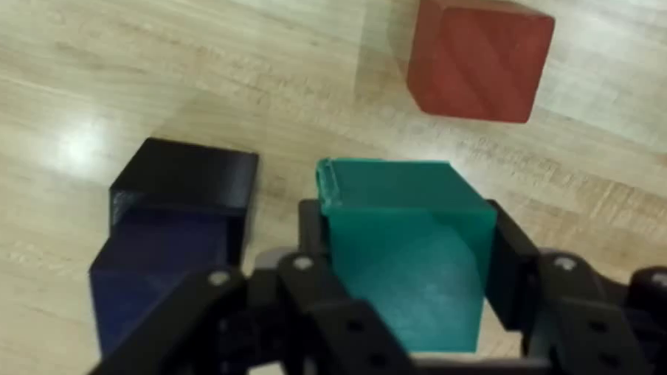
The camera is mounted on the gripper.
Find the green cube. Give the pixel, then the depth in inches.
(414,271), 6.0 inches
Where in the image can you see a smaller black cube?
(156,256)
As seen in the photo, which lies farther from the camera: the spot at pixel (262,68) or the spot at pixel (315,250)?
The spot at pixel (262,68).
